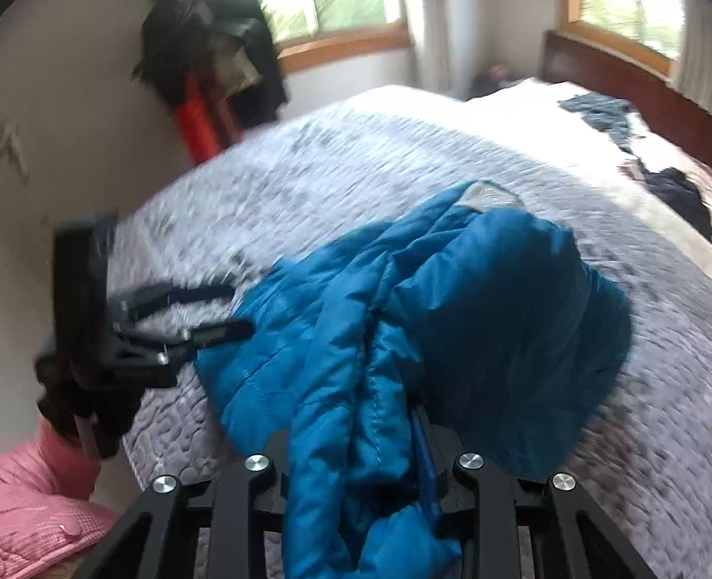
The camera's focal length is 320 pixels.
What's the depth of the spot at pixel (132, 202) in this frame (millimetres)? Approx. 1175 millimetres.
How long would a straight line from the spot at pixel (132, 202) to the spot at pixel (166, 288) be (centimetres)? Approx. 135.4 centimetres.
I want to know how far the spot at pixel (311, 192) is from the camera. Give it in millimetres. Approx. 492 millimetres.
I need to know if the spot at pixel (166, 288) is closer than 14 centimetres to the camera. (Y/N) N.
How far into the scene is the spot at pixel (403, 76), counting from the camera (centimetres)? Approx. 175.7 centimetres.
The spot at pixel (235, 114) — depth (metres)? Approx. 1.148 metres.
